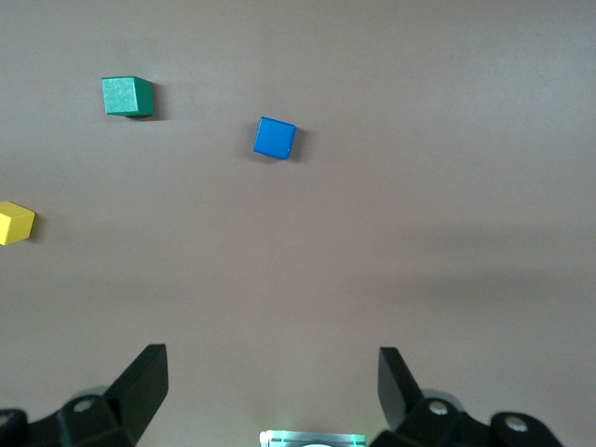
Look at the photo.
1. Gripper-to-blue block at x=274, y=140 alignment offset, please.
2.1 cm to the left and 13.6 cm up to line up with the blue block at x=274, y=140.
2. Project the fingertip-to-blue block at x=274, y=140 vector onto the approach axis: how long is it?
Something like 34.1 cm.
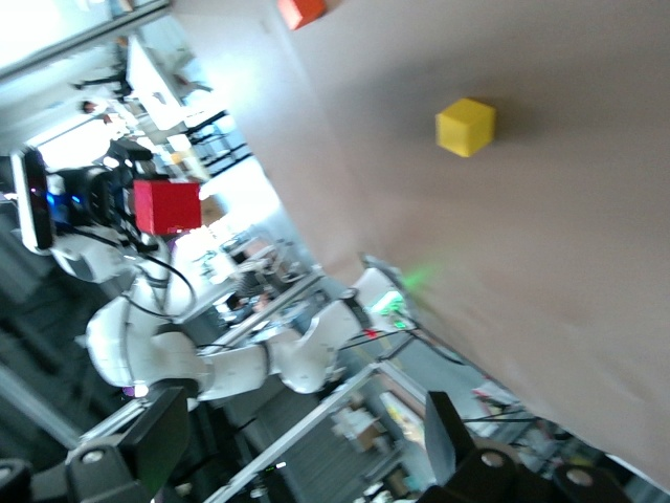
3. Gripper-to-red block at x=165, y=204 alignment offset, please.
11.3 cm to the left and 7.9 cm up to line up with the red block at x=165, y=204.
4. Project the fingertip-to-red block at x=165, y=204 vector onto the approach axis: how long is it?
Something like 14.1 cm.
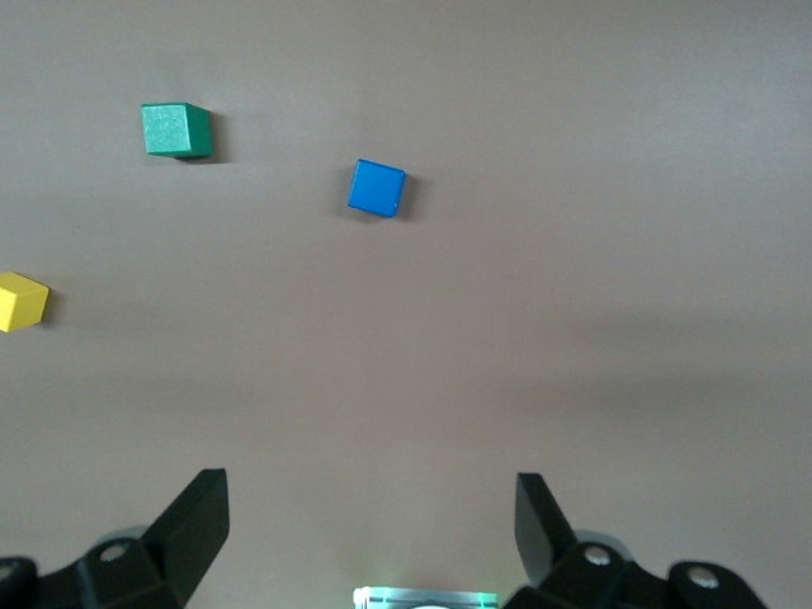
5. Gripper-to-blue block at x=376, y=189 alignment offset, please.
1.9 cm to the left and 13.7 cm up to line up with the blue block at x=376, y=189.
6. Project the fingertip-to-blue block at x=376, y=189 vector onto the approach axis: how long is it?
Something like 34.0 cm.
